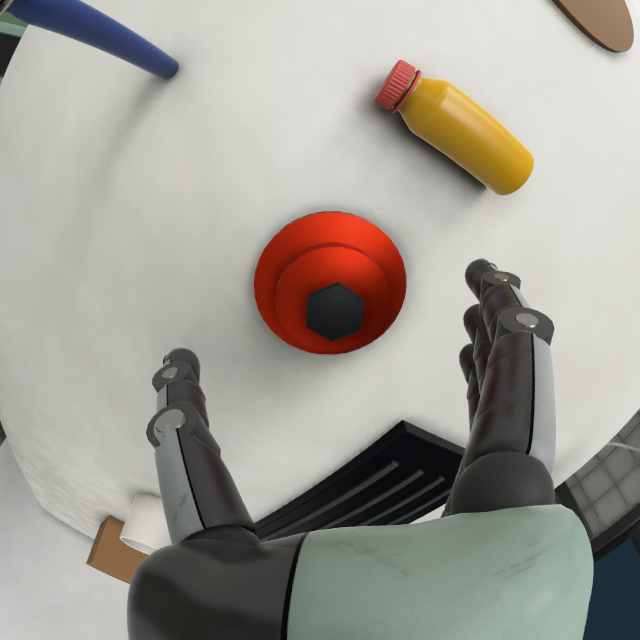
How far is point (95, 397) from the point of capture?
254mm

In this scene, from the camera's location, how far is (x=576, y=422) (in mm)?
311

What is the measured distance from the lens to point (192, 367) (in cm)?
12.6

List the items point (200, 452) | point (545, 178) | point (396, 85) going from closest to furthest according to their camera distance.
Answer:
1. point (200, 452)
2. point (396, 85)
3. point (545, 178)

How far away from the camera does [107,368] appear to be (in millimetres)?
234

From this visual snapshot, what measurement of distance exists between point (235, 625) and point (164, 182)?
0.698 feet

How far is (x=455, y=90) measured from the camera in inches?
4.27

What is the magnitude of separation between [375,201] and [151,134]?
15.9cm

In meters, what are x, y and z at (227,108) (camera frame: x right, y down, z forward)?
(-0.057, -0.131, 0.141)

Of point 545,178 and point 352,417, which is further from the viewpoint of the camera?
point 352,417

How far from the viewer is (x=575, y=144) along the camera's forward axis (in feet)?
0.46

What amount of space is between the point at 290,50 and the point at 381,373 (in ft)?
0.82

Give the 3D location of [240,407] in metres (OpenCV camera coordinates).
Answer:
(-0.074, 0.081, 0.255)

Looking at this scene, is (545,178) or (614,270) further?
(614,270)

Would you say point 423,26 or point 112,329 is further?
point 112,329

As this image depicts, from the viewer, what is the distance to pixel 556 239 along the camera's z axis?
18.2 centimetres

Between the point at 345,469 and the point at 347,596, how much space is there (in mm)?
308

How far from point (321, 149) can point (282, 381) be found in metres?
0.18

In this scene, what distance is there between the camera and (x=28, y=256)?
0.568 feet

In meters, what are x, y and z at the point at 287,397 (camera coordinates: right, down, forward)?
(-0.029, 0.068, 0.249)

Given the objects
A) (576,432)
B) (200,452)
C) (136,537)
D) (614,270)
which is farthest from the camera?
(576,432)

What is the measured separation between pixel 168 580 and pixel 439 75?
245 mm

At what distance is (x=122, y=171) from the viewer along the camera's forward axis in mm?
153
